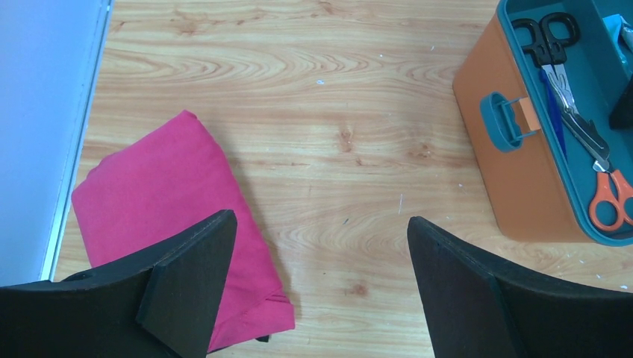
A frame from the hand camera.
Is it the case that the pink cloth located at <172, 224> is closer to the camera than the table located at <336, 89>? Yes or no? yes
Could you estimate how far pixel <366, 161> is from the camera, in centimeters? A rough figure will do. 37 cm
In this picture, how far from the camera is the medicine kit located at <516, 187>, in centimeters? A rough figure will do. 29 cm
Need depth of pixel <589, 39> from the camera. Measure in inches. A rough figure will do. 11 in
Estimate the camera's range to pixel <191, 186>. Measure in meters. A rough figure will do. 0.32 m
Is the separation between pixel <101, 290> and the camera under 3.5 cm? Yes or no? no
